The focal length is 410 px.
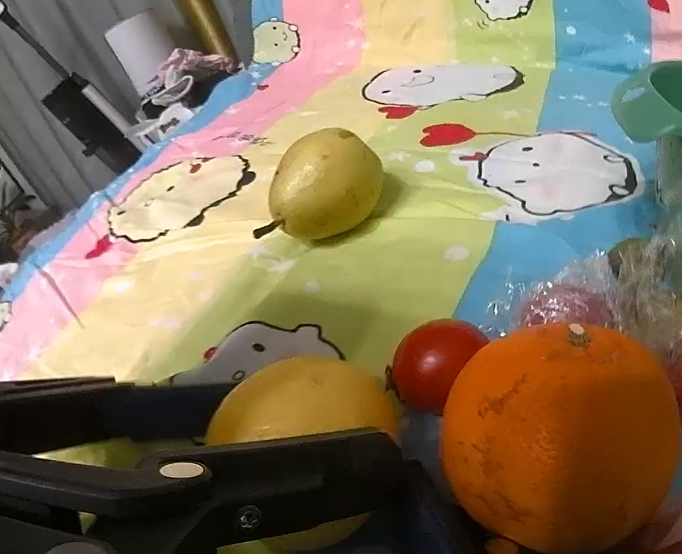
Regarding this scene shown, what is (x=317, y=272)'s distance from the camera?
0.679 ft

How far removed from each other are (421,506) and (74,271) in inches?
13.45

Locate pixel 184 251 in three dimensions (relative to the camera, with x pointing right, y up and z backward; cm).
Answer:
(-10.4, 2.0, -26.5)

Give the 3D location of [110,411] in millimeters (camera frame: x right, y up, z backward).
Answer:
(-72, -40, -110)

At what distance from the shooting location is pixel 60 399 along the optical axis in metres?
0.099

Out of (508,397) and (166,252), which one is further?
(166,252)

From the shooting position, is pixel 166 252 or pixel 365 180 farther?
pixel 166 252

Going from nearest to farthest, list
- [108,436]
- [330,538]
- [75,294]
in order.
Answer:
[330,538] → [108,436] → [75,294]

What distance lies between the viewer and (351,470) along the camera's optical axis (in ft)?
0.254

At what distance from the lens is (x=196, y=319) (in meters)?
0.207

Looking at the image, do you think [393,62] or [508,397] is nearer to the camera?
[508,397]

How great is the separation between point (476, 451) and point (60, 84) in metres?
1.456

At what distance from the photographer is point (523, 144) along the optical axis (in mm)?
250

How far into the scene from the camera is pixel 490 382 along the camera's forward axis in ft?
0.261

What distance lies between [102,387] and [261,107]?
0.421m

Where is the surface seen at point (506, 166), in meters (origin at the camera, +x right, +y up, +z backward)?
(0.102, 0.070, -0.234)

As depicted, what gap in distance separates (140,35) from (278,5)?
0.633 metres

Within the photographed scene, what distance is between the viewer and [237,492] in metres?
0.059

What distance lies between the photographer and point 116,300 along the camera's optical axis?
251mm

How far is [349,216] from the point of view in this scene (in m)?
0.211

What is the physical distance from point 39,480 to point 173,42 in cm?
126.5

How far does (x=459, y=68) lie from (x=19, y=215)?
7.719 ft

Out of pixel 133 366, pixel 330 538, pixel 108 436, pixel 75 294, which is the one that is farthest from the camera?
pixel 75 294
